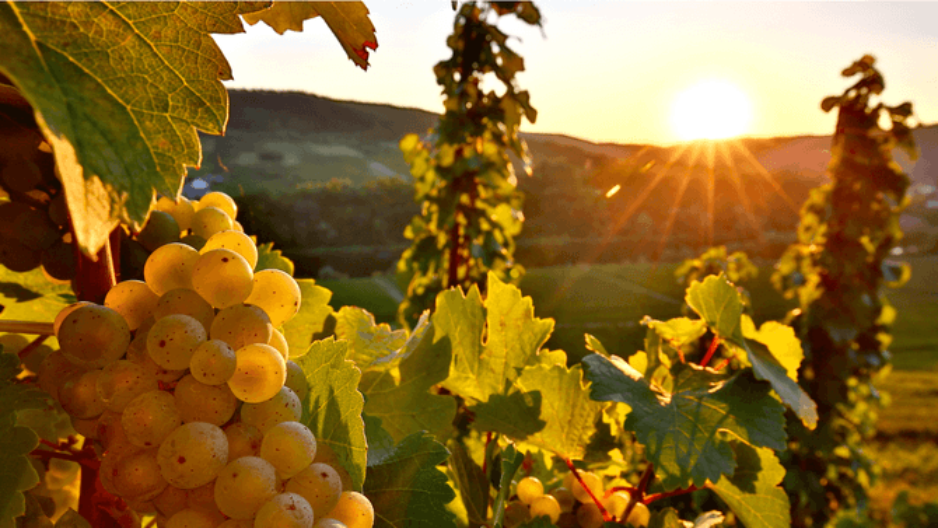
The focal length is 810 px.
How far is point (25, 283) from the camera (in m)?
0.22
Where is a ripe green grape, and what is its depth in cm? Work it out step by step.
Position in the image: (94, 336)
Edge pixels: (56, 335), (129, 336)
Size in pixels = √((129 − 56)² + (336 − 335)²) = 73 px
Actual size ≈ 1.5 cm
Depth = focal length × actual size ÷ size in pixels = 810 × 1.5 ÷ 73 = 16.6 cm
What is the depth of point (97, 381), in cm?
17.2
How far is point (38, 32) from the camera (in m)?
0.14
